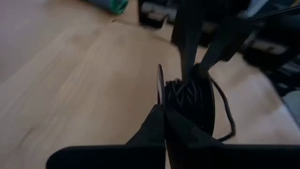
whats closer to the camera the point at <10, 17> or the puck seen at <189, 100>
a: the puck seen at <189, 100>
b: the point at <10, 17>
a
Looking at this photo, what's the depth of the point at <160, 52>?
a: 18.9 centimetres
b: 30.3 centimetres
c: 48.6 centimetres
b
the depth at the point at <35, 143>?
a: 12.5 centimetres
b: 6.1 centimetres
a
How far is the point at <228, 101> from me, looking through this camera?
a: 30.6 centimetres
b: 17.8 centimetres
a
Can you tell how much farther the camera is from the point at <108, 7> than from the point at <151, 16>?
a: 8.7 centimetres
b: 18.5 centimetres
a
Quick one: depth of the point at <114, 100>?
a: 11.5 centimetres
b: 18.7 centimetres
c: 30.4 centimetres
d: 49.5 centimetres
b
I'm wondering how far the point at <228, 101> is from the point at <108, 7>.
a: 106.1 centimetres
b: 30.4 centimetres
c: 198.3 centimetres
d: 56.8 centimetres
b
